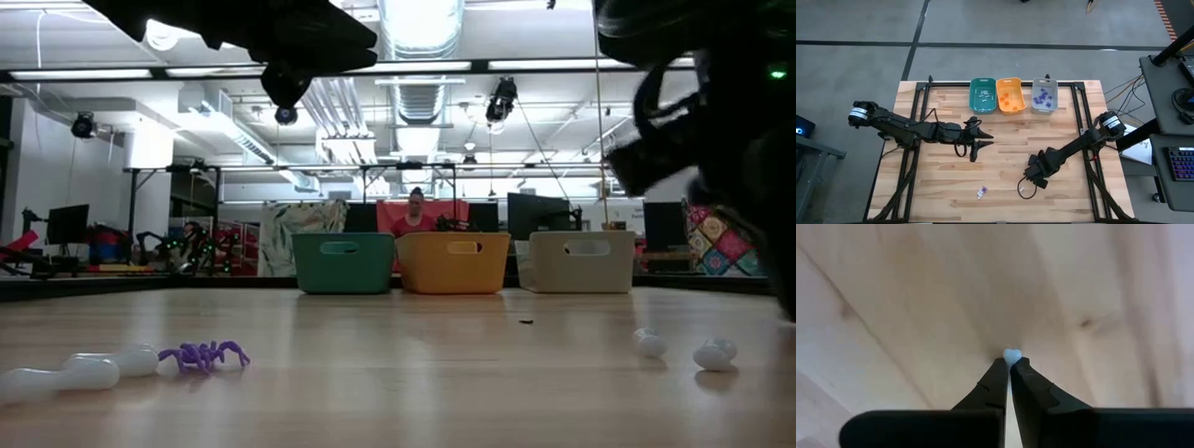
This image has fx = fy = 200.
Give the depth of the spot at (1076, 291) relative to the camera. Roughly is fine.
103 mm from the camera.
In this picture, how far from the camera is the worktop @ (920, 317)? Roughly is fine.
Around 102 mm.
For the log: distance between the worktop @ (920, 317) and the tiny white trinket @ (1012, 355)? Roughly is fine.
About 51 mm apart.
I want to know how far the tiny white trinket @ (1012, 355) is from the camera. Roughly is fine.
109 mm, roughly.
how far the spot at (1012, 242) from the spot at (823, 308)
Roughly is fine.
Roughly 94 mm.
